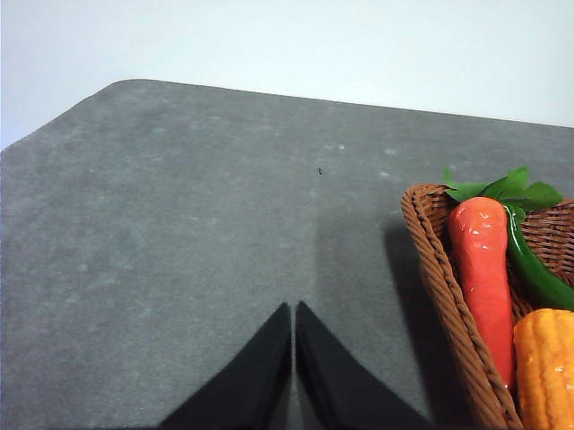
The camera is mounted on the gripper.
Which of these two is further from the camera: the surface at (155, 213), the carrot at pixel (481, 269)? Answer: My answer is the surface at (155, 213).
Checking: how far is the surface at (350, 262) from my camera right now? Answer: Depth: 34.8 cm.
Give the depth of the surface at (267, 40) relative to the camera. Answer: Estimated at 67.8 cm.
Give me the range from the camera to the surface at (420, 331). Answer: Somewhere near 28.9 cm.
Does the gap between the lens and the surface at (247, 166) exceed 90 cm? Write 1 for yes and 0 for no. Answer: 0
